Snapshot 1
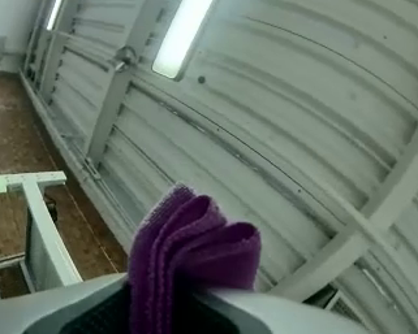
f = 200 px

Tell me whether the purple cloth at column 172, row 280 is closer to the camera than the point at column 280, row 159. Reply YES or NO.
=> YES
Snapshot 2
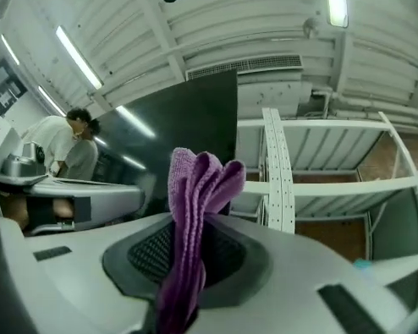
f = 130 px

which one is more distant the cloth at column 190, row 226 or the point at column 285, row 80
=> The point at column 285, row 80
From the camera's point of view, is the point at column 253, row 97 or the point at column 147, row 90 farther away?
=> The point at column 147, row 90
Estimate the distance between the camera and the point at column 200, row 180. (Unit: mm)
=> 100 millimetres
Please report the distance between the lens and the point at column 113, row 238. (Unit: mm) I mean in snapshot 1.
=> 1306 millimetres
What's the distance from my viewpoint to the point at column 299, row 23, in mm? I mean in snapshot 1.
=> 1057 millimetres
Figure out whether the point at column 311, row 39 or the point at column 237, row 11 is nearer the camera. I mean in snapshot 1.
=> The point at column 311, row 39
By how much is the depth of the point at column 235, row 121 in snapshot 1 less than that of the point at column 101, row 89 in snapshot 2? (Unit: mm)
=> 476 millimetres
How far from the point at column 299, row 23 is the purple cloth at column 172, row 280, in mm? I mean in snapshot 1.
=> 1457 millimetres
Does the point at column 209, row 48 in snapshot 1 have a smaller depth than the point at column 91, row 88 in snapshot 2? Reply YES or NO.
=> YES
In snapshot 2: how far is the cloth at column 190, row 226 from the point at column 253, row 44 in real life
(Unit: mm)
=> 1765 millimetres
